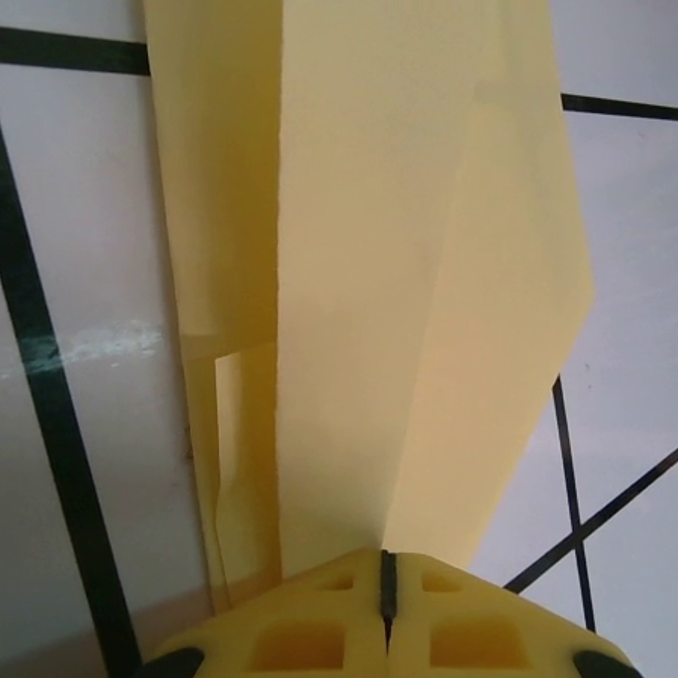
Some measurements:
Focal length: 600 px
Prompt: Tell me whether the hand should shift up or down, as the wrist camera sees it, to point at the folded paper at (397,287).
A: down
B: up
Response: B

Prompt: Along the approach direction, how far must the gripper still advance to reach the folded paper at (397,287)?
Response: 0.019m

